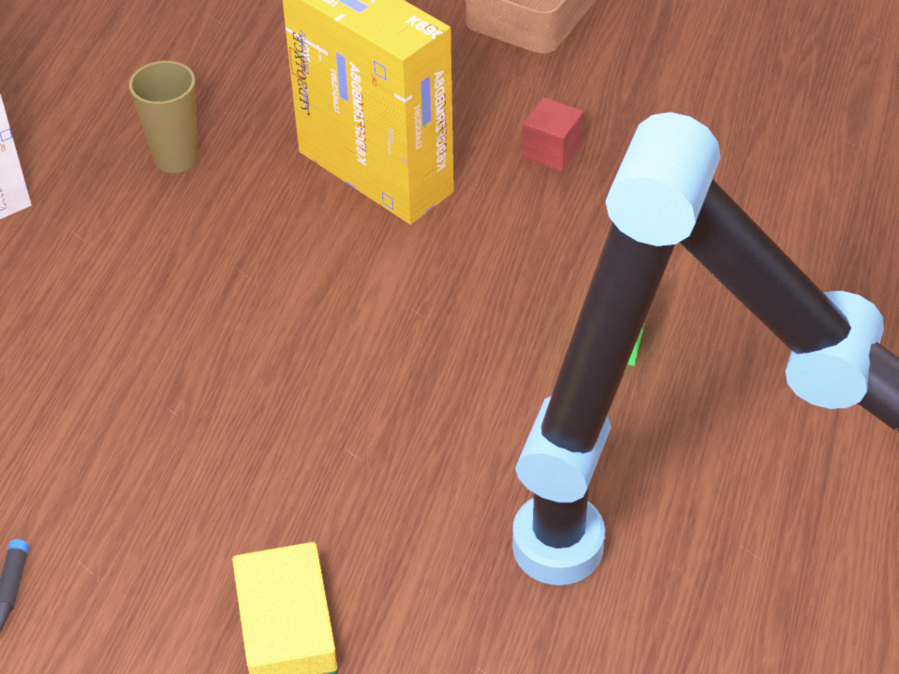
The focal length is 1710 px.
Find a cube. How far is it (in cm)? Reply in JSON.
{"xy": [552, 134], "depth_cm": 178.0}
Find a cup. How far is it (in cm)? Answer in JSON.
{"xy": [168, 113], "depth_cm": 174.7}
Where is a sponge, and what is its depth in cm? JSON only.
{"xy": [285, 611], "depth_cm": 141.2}
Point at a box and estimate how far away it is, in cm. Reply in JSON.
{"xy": [375, 97], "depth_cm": 167.0}
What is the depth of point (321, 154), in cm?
180.8
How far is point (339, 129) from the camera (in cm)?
175.2
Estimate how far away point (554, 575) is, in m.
1.457
